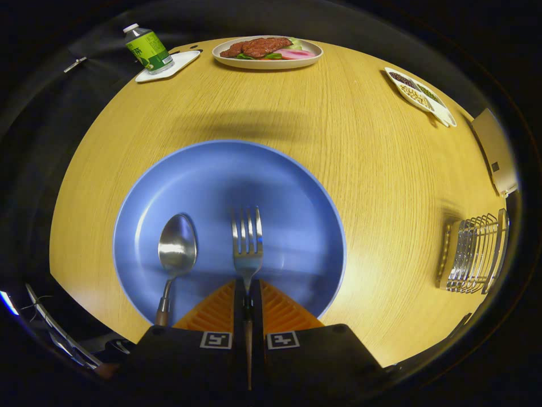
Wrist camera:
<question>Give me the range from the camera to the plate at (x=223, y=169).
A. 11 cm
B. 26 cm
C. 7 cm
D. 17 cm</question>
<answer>D</answer>
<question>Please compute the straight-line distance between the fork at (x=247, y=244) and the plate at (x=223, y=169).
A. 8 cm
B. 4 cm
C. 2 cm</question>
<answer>A</answer>
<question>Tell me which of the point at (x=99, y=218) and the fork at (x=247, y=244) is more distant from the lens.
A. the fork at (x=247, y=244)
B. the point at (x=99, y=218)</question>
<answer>B</answer>
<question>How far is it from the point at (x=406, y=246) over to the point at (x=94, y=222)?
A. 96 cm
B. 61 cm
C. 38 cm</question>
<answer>C</answer>
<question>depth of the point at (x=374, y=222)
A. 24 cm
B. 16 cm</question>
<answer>B</answer>
